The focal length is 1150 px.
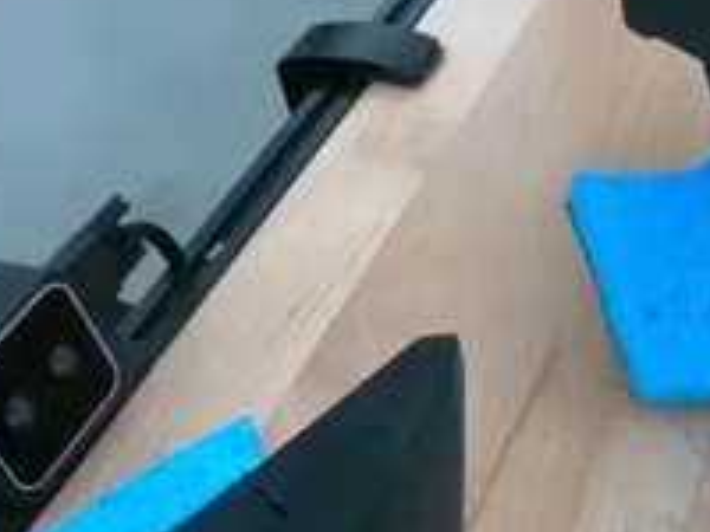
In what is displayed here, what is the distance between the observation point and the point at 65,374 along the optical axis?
0.329m

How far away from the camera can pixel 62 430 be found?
0.330 meters

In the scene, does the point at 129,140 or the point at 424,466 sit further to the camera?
the point at 129,140

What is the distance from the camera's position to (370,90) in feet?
1.447

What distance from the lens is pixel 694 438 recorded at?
30.0 cm

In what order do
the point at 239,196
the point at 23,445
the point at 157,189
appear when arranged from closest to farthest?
the point at 23,445, the point at 239,196, the point at 157,189

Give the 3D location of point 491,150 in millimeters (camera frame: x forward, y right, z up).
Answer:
(403, 49, 41)

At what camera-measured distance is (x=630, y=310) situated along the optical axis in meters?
0.306

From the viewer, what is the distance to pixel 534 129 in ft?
1.333

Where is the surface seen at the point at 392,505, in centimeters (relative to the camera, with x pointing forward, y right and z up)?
(7.3, 0.3, -1.5)

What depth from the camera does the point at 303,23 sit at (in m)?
2.047

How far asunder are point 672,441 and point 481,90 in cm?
17.4

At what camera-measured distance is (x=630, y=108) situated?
404 mm

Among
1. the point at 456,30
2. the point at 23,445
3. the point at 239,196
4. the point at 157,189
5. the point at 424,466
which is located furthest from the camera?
the point at 157,189

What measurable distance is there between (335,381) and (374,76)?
0.147 metres

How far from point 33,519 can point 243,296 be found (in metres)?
0.089

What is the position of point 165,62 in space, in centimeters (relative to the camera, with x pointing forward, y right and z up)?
(203.1, -31.1, 35.0)

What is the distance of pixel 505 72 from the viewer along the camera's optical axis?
1.425 feet

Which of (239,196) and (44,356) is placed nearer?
(44,356)

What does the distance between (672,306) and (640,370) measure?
0.020 m

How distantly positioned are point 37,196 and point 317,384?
61.15 inches

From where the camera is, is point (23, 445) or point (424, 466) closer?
point (424, 466)

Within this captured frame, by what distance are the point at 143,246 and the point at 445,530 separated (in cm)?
29.1
